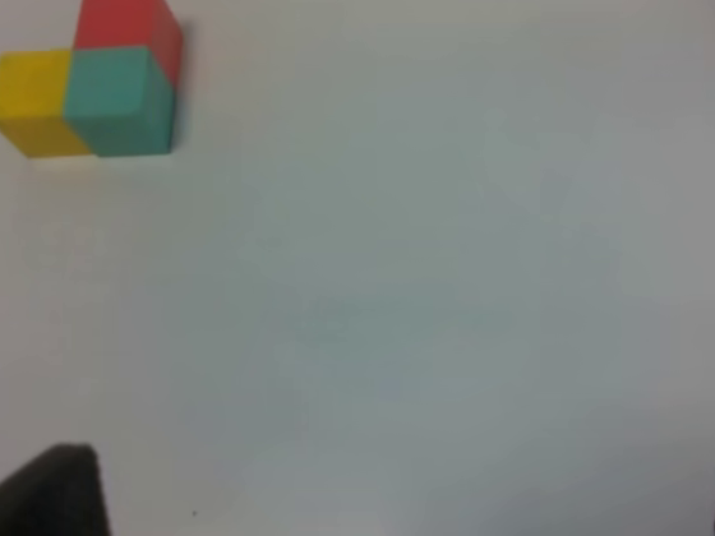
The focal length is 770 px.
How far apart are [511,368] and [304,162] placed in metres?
0.152

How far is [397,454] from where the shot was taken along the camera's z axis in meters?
0.338

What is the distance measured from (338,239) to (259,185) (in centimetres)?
5.4

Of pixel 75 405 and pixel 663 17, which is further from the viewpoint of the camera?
pixel 663 17

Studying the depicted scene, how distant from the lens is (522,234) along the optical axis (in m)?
0.372

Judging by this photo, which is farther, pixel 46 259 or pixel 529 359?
pixel 46 259

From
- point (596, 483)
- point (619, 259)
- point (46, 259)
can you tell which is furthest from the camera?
point (46, 259)

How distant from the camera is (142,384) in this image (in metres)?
0.369

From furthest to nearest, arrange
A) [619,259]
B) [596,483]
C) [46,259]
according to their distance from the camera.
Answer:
[46,259], [619,259], [596,483]

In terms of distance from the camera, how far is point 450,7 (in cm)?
43.3

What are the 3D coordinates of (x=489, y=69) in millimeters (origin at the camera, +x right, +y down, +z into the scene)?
(71, -106, 413)

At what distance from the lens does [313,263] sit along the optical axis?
1.252 feet

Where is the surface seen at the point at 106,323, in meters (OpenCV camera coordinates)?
(-0.124, 0.027, 0.384)

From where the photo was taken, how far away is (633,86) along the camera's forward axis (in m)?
0.396

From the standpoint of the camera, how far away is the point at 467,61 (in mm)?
416

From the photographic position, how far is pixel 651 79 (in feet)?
1.300

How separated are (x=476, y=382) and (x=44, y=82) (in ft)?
0.856

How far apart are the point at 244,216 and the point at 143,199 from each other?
5.7 centimetres

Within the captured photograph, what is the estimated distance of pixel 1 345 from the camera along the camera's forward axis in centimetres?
38.7

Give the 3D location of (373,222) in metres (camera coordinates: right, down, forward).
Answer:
(0.008, -0.023, 0.386)

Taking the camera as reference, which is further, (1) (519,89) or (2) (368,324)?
(1) (519,89)

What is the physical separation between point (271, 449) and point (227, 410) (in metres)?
0.029

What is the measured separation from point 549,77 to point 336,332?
17.6 centimetres
